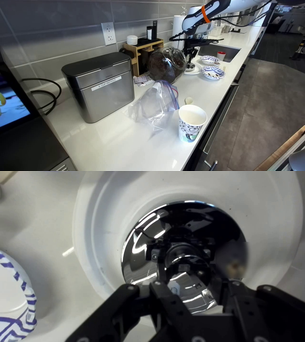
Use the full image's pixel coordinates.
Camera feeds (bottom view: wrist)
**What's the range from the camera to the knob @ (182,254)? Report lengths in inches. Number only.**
6.6

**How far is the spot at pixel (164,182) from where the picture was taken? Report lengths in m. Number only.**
0.170

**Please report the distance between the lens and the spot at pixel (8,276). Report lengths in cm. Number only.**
21.5

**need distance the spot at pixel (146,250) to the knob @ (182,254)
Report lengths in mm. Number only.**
36

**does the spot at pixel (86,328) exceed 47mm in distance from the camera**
yes

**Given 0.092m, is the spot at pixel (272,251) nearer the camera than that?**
no

